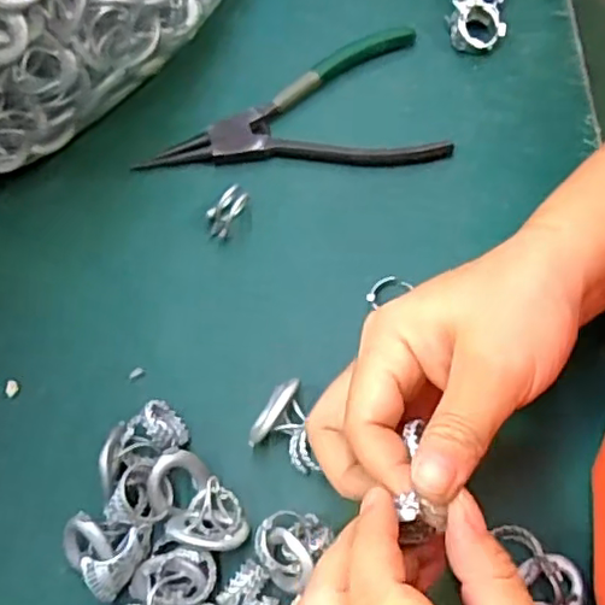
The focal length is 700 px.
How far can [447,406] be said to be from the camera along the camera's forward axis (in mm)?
236

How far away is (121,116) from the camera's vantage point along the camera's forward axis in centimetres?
42.3

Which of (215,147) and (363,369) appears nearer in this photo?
(363,369)

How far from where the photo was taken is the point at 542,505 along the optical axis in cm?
30.9

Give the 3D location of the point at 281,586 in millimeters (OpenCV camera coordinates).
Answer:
(-8, 123, 297)

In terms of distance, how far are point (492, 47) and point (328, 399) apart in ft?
0.833

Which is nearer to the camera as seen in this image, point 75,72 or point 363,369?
point 363,369

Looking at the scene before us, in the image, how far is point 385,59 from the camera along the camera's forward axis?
412 mm

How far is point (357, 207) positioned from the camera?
381 millimetres

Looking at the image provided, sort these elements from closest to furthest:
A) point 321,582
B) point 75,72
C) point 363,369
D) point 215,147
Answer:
point 321,582 < point 363,369 < point 75,72 < point 215,147

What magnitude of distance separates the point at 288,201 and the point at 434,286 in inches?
6.02

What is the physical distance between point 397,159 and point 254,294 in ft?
0.355

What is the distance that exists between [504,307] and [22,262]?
26.1 cm

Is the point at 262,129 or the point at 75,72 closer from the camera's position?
the point at 75,72

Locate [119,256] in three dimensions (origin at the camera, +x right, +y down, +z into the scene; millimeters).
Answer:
(-96, -23, 383)

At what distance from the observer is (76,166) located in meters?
0.409

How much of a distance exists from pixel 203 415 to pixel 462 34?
10.23 inches

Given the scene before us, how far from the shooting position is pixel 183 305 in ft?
1.217

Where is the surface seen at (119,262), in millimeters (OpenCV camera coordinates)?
(-95, -20, 382)

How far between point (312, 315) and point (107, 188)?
137 millimetres

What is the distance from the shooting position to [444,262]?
0.357 metres

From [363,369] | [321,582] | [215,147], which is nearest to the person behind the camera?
[321,582]

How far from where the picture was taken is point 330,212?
0.382 m
